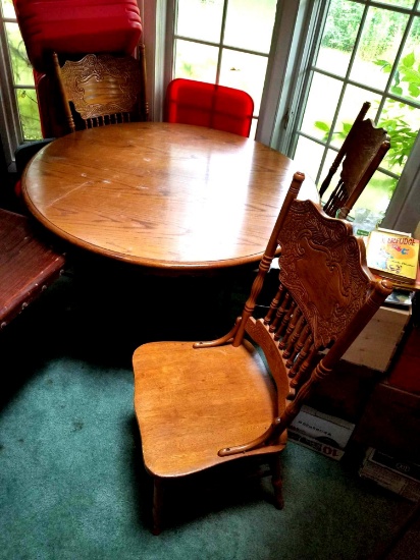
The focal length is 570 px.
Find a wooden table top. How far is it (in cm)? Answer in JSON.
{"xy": [161, 193], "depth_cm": 199.6}
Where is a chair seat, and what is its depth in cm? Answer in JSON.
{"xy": [199, 403], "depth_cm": 163.3}
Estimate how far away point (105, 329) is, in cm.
235.0
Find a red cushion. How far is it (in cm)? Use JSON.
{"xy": [209, 106], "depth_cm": 270.3}
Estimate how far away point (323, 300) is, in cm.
147.6
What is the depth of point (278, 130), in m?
2.81
